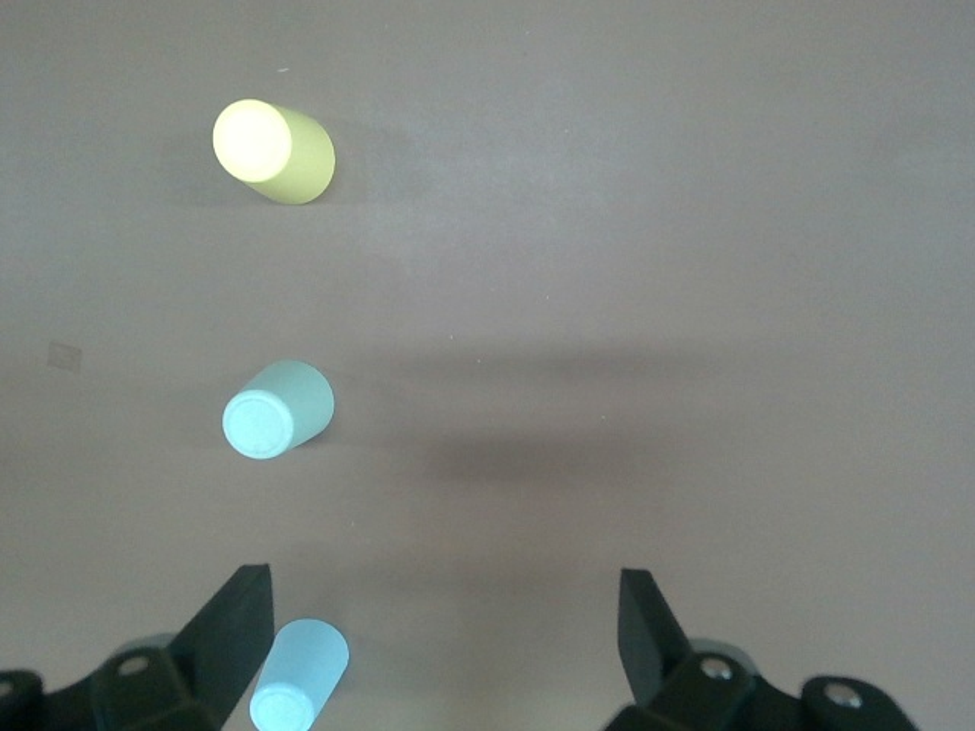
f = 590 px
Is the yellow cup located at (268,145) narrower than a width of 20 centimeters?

yes

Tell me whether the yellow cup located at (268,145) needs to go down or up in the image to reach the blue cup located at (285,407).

down

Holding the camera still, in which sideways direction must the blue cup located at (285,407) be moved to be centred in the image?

right

